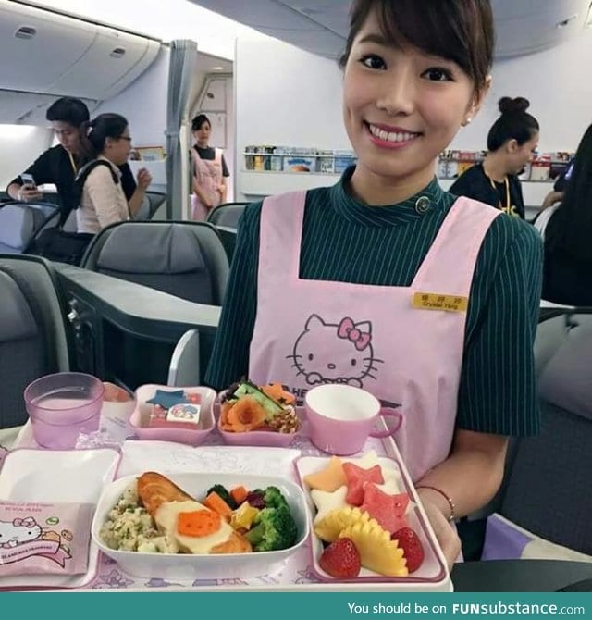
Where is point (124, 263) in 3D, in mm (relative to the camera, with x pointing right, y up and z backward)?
(-701, 191, -2643)

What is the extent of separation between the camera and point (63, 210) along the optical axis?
3338 mm

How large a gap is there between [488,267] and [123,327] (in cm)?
105

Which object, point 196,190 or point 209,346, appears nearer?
point 209,346

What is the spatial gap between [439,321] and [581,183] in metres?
1.29

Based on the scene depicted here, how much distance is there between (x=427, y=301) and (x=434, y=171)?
20 centimetres

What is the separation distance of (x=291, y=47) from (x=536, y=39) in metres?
2.63

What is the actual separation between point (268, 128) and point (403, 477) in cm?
675

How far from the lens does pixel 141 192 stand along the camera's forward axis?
12.3 feet

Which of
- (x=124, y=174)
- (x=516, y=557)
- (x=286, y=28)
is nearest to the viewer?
(x=516, y=557)

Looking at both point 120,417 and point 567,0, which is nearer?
point 120,417

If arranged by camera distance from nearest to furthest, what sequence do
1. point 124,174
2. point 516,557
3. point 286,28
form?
point 516,557, point 124,174, point 286,28

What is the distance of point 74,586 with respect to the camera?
54cm

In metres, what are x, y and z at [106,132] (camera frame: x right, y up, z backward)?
(-0.99, 0.92, -3.37)

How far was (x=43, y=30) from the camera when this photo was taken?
4938mm

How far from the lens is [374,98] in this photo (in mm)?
819

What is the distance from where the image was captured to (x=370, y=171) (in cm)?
89

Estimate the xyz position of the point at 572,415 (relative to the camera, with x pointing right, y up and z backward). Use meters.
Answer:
(0.58, -0.22, -1.36)

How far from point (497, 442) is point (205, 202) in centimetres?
578

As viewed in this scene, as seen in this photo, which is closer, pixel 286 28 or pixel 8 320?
pixel 8 320

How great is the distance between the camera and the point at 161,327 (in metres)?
1.54

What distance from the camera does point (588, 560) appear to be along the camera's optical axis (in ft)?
4.09

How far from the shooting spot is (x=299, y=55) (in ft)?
22.4
